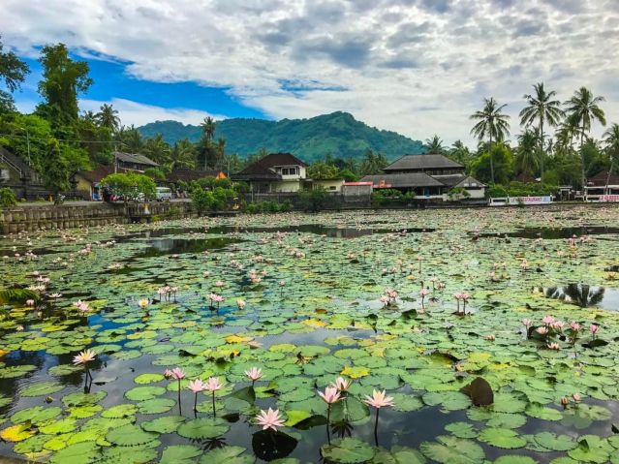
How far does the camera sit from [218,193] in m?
40.0

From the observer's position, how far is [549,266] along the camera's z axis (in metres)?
8.92

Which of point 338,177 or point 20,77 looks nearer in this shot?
point 20,77

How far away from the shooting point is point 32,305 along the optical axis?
668 cm

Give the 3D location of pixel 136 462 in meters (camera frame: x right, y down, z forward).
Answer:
(-1.06, 1.41, 2.57)

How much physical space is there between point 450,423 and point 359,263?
23.3 ft

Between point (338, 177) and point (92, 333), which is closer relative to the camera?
point (92, 333)

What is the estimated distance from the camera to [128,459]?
260 cm

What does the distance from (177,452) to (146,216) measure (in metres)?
30.2

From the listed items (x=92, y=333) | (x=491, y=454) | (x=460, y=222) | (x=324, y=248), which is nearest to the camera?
(x=491, y=454)

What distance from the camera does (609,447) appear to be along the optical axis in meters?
2.61

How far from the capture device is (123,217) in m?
30.1

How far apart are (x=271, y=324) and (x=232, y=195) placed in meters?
38.7

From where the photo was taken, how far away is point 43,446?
9.09 ft

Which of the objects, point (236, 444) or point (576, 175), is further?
point (576, 175)

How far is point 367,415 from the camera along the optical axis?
298 centimetres

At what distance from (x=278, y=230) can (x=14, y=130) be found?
104 feet

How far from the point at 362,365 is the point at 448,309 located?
2.45m

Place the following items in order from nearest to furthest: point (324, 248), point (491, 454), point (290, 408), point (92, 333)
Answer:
point (491, 454) < point (290, 408) < point (92, 333) < point (324, 248)

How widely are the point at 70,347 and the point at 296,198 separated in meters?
42.7

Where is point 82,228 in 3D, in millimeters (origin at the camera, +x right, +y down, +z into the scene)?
(-13498, -230, 24969)

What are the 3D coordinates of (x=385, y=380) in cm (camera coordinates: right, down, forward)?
(66, 130, 368)

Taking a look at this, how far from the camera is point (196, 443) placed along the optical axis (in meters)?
2.84
